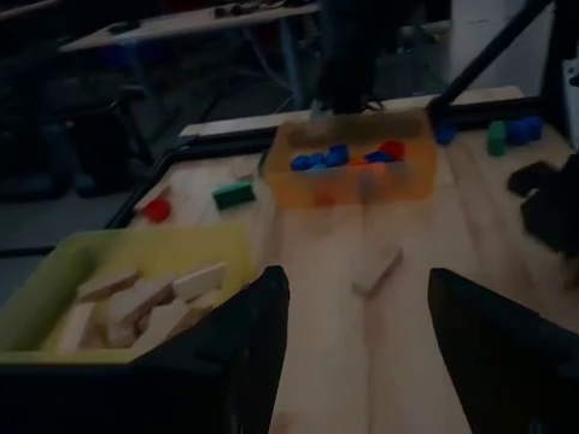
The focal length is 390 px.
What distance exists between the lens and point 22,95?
3.407 metres

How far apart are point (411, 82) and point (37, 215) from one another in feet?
9.144

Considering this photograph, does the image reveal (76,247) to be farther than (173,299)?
Yes

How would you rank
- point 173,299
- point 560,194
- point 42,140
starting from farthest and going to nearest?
point 42,140 → point 173,299 → point 560,194

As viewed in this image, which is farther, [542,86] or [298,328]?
[542,86]

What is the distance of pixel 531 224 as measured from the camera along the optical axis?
0.323 metres

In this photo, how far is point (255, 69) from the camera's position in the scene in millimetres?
3805

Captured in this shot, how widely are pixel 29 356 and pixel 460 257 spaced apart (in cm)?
46.7

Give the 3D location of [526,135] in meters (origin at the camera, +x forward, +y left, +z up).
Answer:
(0.604, -0.390, 0.134)

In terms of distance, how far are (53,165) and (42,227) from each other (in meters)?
0.427

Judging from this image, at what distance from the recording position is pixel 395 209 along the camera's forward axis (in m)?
0.550

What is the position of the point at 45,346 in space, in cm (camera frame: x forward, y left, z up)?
(48.3, 28.4, -15.2)

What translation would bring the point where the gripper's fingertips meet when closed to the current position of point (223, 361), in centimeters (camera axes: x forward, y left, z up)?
(-4.8, 3.1, -0.2)

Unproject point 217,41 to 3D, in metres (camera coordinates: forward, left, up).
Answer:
(3.847, 0.681, 1.690)

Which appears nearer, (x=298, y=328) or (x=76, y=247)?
(x=298, y=328)

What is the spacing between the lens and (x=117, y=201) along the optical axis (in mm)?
2565

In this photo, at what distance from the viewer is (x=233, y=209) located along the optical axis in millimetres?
639

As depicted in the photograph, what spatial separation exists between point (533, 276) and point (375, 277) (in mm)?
174

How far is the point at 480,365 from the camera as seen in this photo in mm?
75

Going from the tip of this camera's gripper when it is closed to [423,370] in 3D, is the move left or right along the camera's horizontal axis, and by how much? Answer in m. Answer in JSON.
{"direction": "right", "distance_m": 0.104}

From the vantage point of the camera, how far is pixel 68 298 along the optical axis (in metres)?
0.533

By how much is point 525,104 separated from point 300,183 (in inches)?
18.29

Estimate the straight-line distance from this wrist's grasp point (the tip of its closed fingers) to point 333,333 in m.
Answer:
0.319

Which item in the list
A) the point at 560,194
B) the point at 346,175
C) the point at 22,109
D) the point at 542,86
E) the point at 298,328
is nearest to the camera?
the point at 560,194

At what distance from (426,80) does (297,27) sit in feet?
3.776

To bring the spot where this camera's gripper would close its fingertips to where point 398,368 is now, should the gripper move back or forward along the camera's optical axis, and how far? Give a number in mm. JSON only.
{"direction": "forward", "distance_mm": 252}

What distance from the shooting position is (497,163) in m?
0.585
